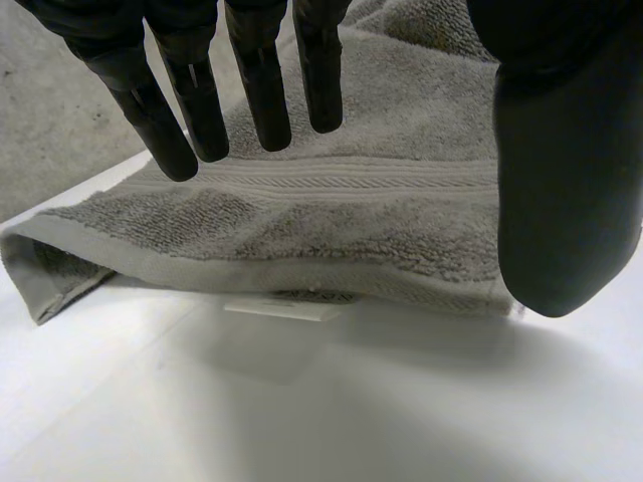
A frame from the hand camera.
depth separation the spot at (x=378, y=426) to the spot at (x=60, y=52): 44 centimeters
the spot at (x=148, y=296) depth estimate: 21 centimeters
distance from camera to the spot at (x=105, y=203): 24 centimeters
the spot at (x=380, y=397) z-depth: 13 centimeters
camera-to-spot at (x=121, y=428) distance: 14 centimeters
camera range to the spot at (x=263, y=421): 13 centimeters
the spot at (x=380, y=397)–the spot at (x=121, y=428) distance: 9 centimeters
